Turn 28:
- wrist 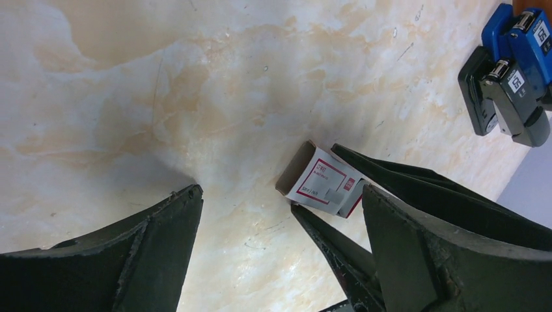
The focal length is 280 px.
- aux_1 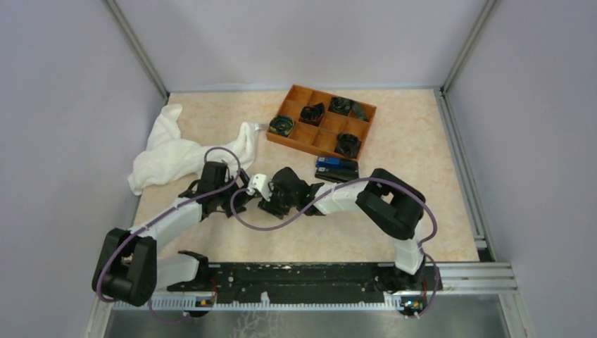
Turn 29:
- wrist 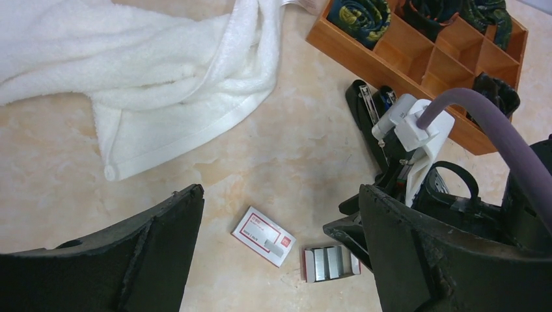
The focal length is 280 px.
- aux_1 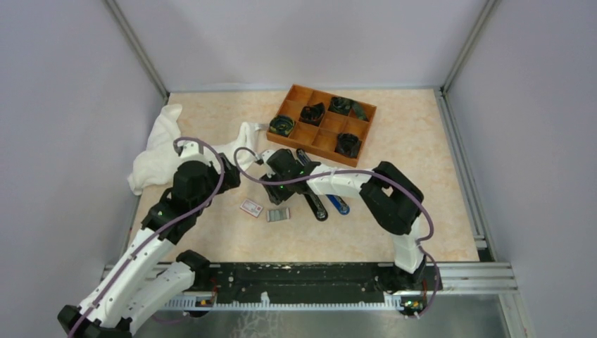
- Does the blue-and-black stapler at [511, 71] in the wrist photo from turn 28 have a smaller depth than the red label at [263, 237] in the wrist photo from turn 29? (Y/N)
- Y
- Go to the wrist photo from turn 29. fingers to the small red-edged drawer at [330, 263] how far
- About 9.1 inches
